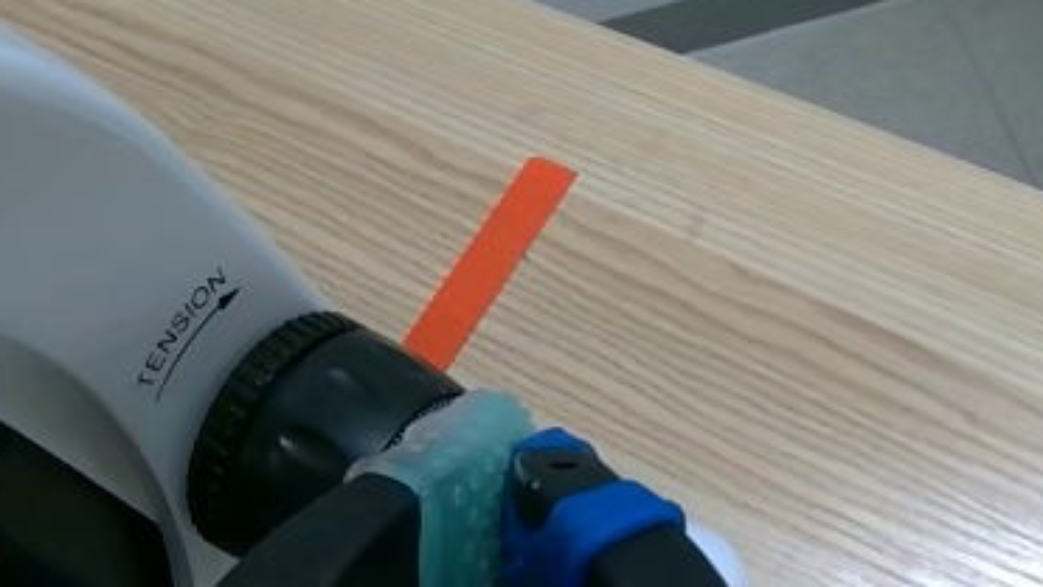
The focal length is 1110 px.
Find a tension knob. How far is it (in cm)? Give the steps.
Position in the image: (299, 428)
Opposite edges: (185, 495), (391, 343)
Span in pixels = sqrt((391 - 185)**2 + (495 - 343)**2) = 256 px
Actual span ~ 4.9 cm
Distance from the camera = focal length * actual span / span in pixels = 1110 * 4.9 / 256 = 21.2 cm
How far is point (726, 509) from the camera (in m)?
0.358
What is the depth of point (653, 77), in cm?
42.6
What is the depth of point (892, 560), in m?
0.347
